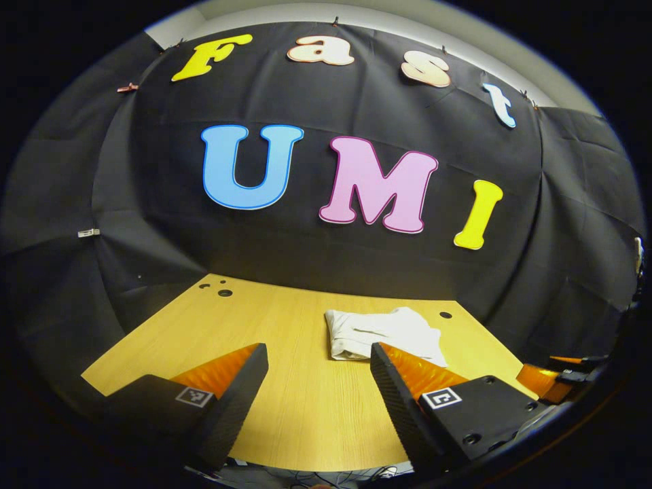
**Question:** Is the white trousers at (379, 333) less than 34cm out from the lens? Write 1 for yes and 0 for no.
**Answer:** 0

